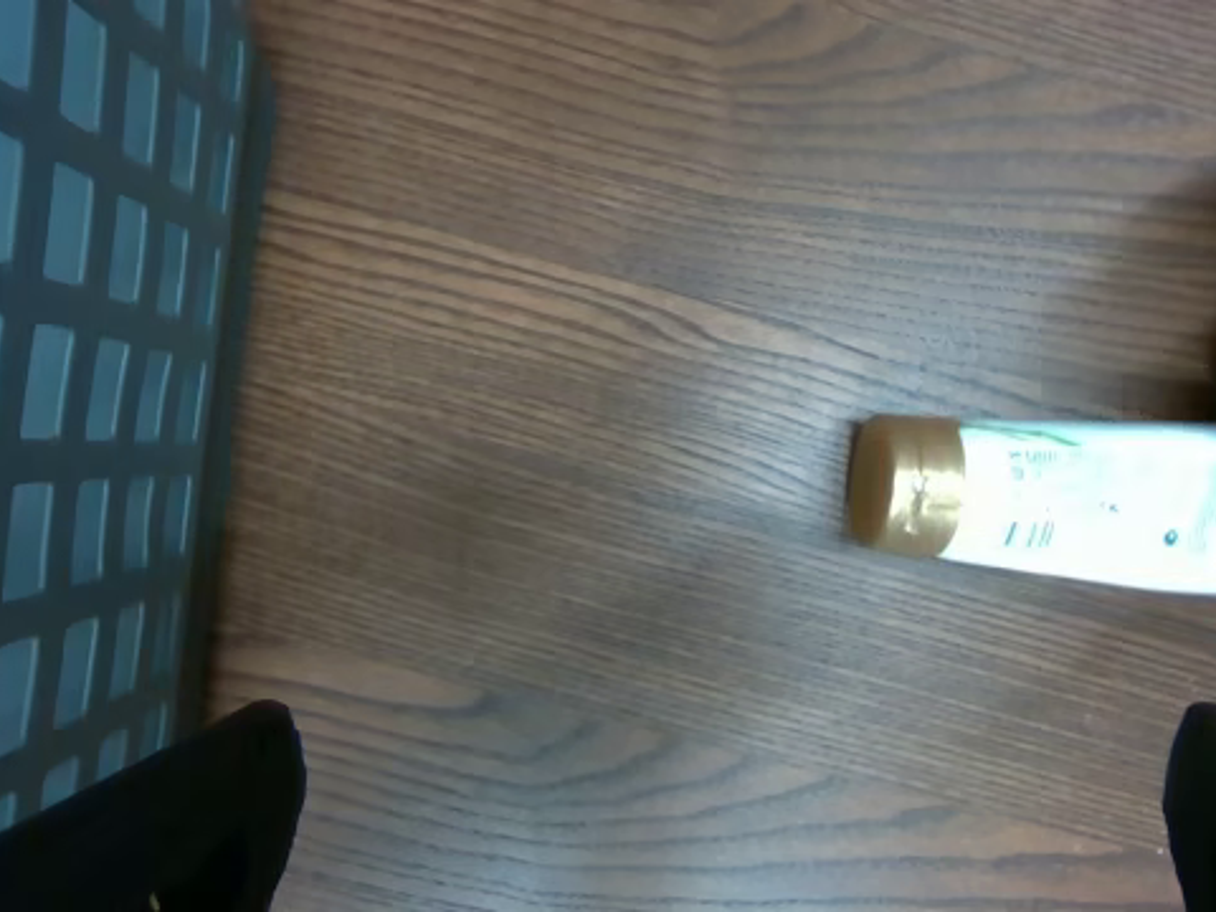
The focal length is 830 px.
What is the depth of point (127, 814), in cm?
6.9
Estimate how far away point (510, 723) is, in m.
0.31
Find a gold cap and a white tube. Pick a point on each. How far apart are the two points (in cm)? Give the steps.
Gold cap: pixel (905, 480), depth ≈ 27.8 cm
White tube: pixel (1169, 507), depth ≈ 27.8 cm
Gap in the image plane ≈ 9.1 cm
Depth gap = 27.8 − 27.8 = 0.0 cm
Straight-line distance = √(gap in the image plane² + depth gap²) = √(9.1² + 0.0²) = 9.1 cm
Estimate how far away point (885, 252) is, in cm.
31.4
